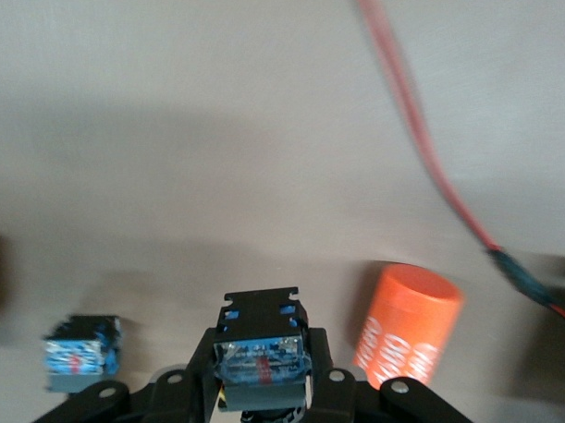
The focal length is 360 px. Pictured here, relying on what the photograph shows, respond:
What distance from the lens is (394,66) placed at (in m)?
0.20

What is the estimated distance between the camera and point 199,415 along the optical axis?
120mm

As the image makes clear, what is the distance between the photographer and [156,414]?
3.63 inches

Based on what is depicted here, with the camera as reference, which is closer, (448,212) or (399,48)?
(399,48)

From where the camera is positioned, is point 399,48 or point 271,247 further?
point 271,247

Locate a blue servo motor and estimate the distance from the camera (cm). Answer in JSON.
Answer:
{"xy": [263, 352], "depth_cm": 13.1}

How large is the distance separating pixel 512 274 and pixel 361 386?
17.1 cm

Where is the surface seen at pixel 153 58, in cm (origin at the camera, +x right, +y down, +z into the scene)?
(-7.1, -8.4, 19.7)

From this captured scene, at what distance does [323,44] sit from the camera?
0.642 ft

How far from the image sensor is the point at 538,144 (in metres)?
0.21

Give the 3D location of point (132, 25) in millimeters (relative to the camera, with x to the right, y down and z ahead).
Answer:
(-80, -100, 192)

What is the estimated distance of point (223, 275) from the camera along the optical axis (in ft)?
0.78

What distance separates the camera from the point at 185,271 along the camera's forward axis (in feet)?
0.77

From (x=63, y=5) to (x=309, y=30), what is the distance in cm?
13.0

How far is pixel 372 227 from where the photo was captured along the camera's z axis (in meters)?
0.23

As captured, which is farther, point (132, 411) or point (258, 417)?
point (258, 417)

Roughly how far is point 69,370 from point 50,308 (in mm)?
46

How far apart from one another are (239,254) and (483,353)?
191 mm
